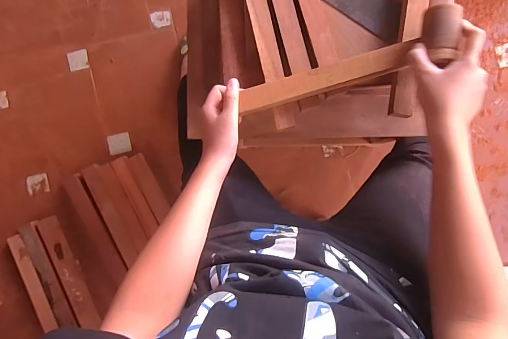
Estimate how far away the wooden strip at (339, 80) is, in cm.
50.2
